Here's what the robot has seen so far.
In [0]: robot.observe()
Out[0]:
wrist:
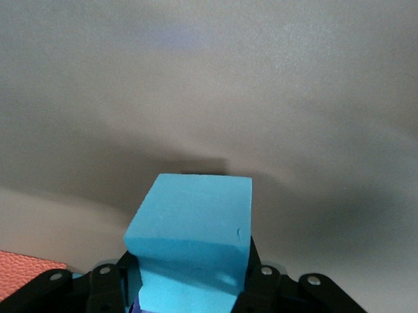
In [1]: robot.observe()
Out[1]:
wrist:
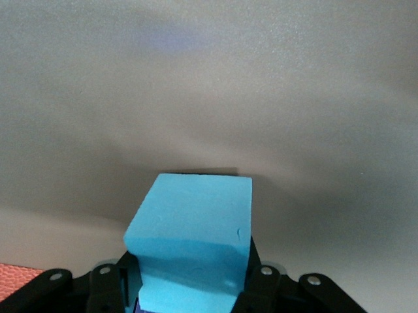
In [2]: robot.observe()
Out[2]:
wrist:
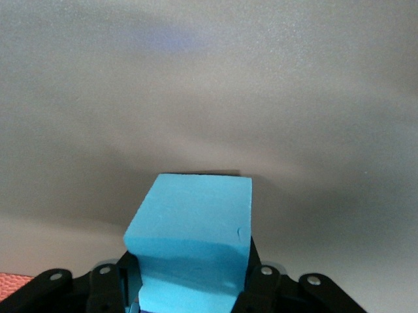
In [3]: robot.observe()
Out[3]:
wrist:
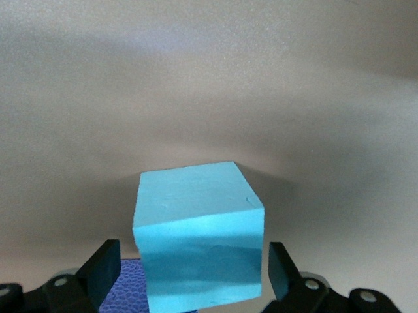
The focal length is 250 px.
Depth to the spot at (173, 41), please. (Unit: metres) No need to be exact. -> 0.14 m.
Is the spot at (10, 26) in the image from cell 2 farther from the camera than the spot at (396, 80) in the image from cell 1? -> Nope.
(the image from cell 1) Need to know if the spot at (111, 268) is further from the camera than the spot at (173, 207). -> Nope.
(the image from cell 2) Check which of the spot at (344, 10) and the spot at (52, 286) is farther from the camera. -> The spot at (344, 10).
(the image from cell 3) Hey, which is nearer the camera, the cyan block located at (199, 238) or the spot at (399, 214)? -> The cyan block located at (199, 238).
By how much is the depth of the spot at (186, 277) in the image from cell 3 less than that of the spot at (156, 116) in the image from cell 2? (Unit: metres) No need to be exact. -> 0.03 m.
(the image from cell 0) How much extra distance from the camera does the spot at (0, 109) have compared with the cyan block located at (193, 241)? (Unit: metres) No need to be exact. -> 0.05 m.
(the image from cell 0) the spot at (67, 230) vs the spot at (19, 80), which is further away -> The spot at (67, 230).
